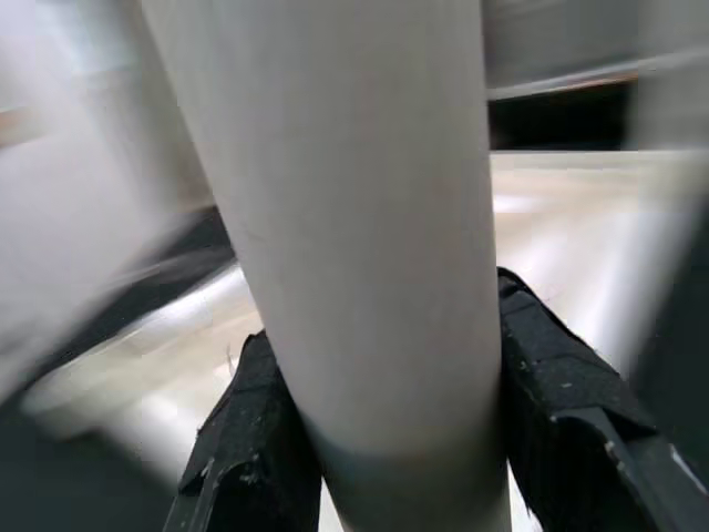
depth to the point at (437,515): 6.7 centimeters
distance camera to the point at (380,448): 6.1 centimeters
Euclidean distance the point at (459,459) to the point at (437,515): 1.0 centimeters
the point at (264,397) distance from lens: 6.5 centimeters
more remote of the point at (167,374) and the point at (458,466): the point at (167,374)
